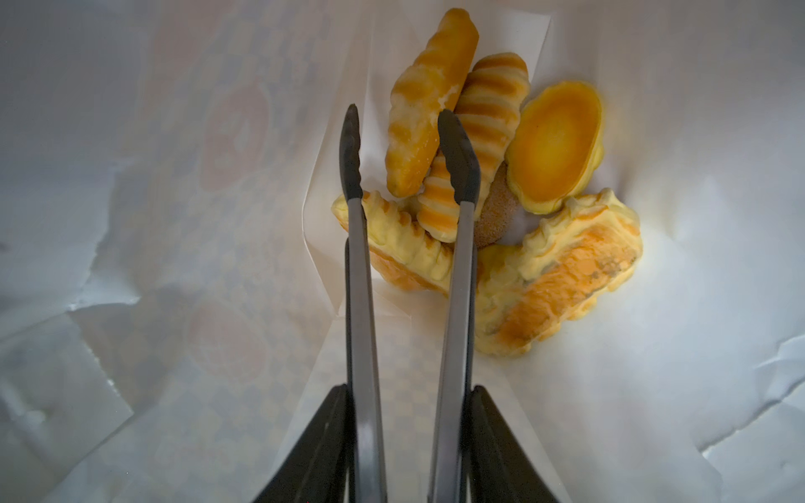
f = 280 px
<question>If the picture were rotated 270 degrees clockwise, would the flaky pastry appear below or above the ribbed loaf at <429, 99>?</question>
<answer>above</answer>
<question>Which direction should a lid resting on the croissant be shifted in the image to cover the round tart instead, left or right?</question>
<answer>right</answer>
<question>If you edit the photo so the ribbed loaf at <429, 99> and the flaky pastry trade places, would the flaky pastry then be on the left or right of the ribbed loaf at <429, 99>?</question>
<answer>left</answer>
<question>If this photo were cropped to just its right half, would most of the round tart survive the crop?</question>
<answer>yes</answer>
